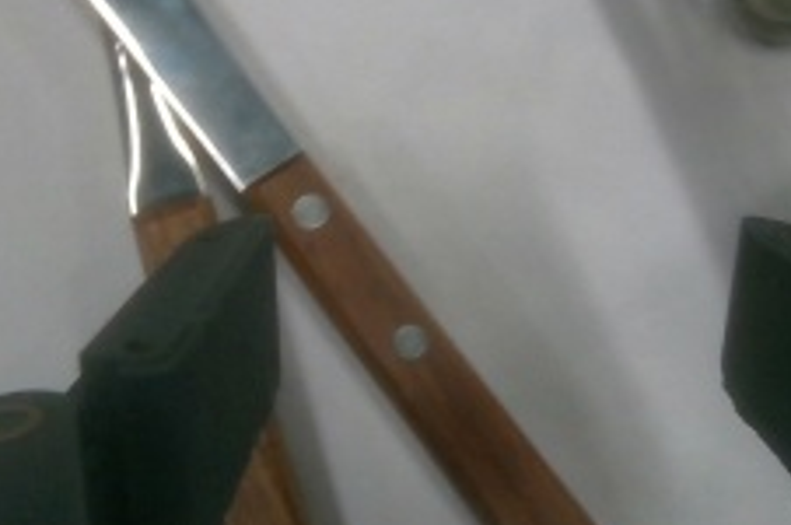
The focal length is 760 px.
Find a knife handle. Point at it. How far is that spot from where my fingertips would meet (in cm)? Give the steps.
Where the fingertips would meet: pixel (493, 258), depth ≈ 11.2 cm
Knife handle: pixel (498, 470), depth ≈ 12.7 cm
Ahead = object depth - fingertip depth = 12.7 - 11.2 = 1.5 cm
Right of the fingertips ≈ 0.2 cm
Down from the fingertips ≈ 3.6 cm
Straight-line distance = √(ahead² + right² + down²) = √(1.5² + 0.2² + 3.6²) = 3.9 cm
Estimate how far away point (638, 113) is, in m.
0.145
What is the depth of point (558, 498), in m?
0.128
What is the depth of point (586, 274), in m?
0.143
